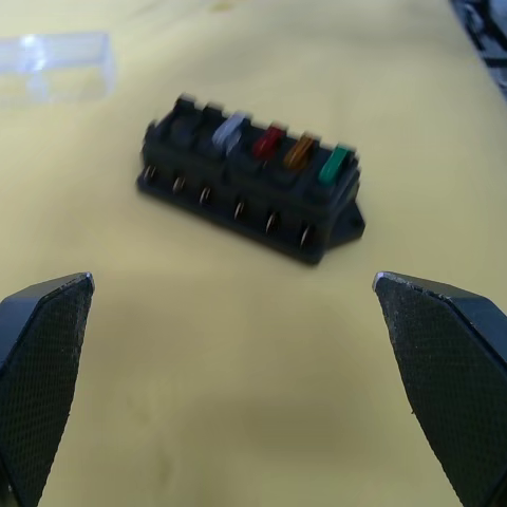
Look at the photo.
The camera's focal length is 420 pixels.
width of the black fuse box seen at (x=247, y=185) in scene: 0.051 m
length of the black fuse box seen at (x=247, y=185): 0.104 m
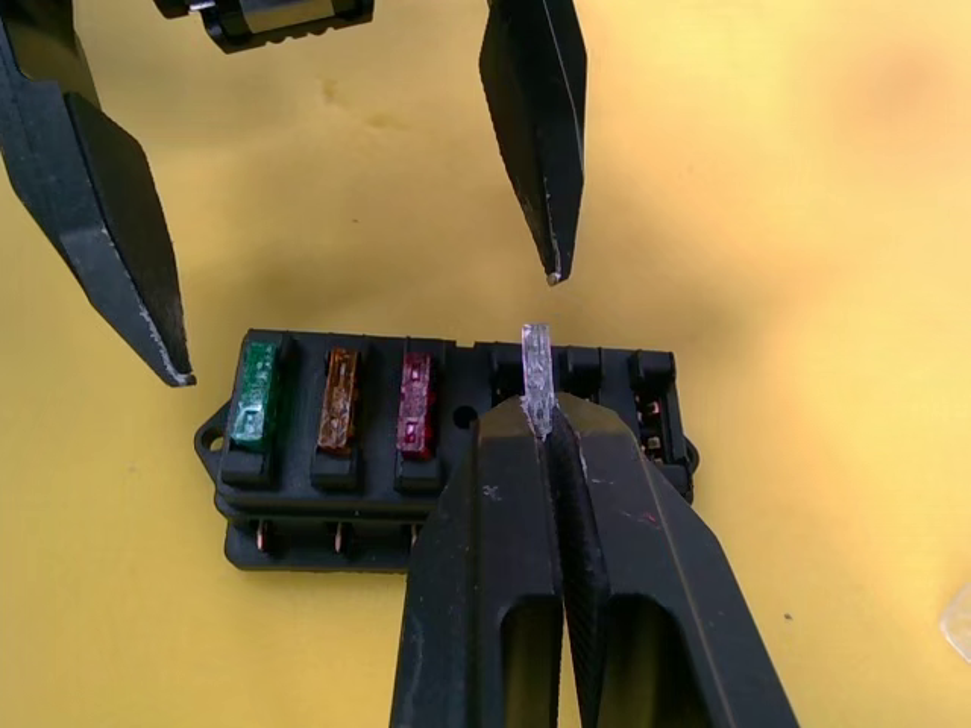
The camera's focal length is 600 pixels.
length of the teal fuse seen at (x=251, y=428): 0.022 m
